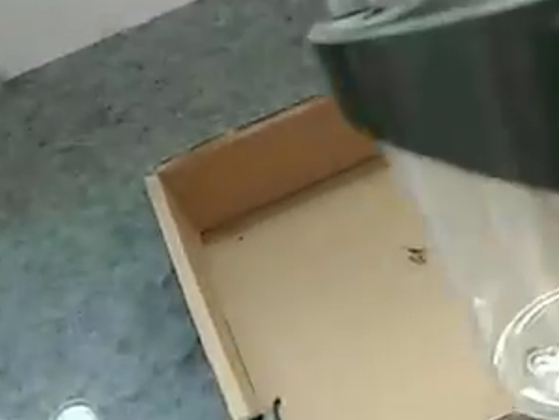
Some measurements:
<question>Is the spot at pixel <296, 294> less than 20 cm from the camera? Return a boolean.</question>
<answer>False</answer>
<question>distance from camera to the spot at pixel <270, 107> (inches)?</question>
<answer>Approximately 15.6 in.</answer>
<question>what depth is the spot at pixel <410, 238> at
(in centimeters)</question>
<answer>Approximately 32.2 cm.</answer>
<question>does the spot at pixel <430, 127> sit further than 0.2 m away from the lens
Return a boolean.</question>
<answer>False</answer>
